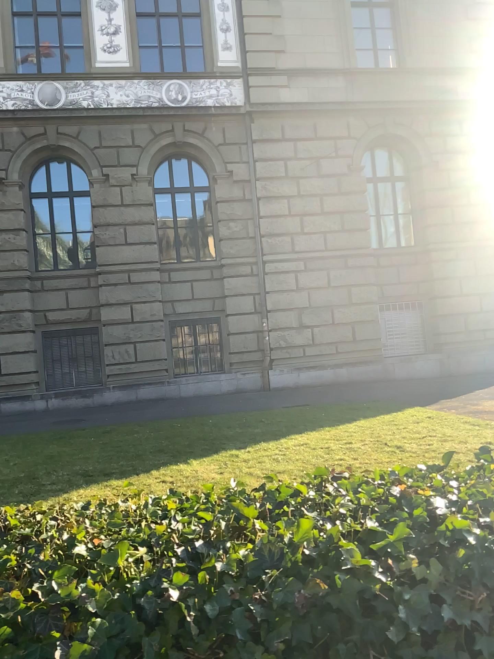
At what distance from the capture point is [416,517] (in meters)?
1.54

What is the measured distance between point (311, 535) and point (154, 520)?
1.52 feet

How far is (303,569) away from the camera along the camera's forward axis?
4.28ft

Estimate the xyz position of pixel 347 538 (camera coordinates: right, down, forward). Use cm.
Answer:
(27, 57, 144)

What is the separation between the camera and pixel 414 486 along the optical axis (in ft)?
5.43

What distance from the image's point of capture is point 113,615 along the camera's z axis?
3.85 ft

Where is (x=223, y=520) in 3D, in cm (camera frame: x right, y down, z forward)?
(-6, 57, 157)

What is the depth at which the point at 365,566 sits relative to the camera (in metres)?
1.33

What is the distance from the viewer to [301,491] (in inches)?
70.4

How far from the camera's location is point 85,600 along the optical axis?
4.09 feet

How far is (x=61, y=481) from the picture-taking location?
4754 mm

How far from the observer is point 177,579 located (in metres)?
1.26

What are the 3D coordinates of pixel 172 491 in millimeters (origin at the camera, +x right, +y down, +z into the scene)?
(-246, 568, 1834)

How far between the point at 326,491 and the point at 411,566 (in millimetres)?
469
